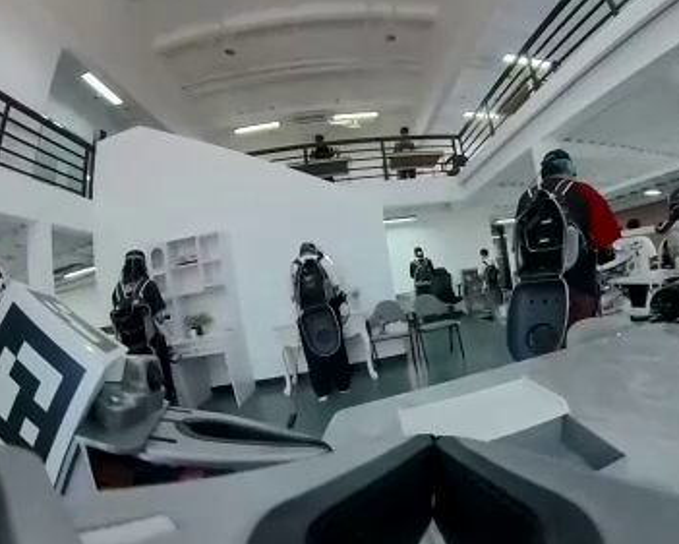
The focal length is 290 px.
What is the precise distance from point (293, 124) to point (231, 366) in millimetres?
5939

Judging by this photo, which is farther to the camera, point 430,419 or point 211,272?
point 211,272

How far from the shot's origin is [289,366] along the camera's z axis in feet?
10.90

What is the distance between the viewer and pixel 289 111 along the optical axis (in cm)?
700.9

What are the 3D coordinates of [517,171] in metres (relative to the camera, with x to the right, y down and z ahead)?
(2.493, -1.553, 3.626)

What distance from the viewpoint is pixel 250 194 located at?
357.7 centimetres

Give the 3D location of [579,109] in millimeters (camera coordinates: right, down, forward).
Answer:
(2006, -1557, 1857)

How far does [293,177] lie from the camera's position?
3582 millimetres

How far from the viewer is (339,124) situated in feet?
22.75

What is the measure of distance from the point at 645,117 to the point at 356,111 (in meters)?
6.07

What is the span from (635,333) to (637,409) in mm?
536

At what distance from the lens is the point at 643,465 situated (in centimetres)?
19.1

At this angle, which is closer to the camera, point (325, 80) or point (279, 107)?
point (325, 80)

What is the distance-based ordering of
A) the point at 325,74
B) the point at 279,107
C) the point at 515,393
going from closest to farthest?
1. the point at 515,393
2. the point at 325,74
3. the point at 279,107

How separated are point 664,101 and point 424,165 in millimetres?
3877

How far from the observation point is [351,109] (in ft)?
22.36

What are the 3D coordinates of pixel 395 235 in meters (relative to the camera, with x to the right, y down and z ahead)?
(0.966, -0.661, 5.135)

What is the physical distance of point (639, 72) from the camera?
1163mm

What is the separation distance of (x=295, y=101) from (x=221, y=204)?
4488 mm

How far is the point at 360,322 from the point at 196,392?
2102 millimetres

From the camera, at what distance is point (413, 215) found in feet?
16.89

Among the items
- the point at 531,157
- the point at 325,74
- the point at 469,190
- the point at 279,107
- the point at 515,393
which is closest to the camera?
the point at 515,393
